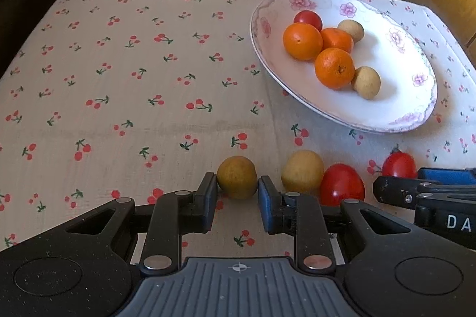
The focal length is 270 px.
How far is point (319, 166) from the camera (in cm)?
16.4
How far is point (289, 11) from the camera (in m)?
0.260
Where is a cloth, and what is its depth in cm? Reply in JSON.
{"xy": [113, 77], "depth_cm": 20.7}
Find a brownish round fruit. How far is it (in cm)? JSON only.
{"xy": [236, 177], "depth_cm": 14.8}
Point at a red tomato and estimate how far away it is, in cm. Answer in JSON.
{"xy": [342, 184], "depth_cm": 15.5}
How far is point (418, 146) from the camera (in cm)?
20.5
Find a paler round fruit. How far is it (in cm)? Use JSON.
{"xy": [302, 171], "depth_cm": 16.1}
